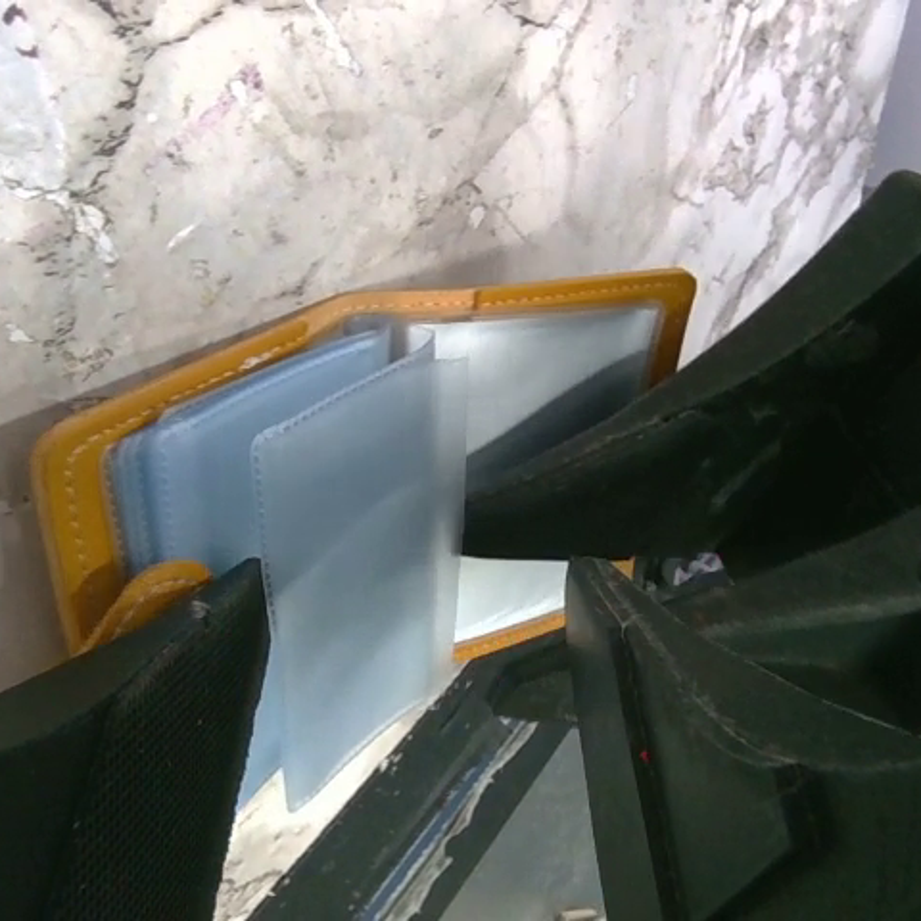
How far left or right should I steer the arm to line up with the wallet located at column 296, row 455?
left 2.1 cm

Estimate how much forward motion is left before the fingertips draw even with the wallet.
1.3 cm

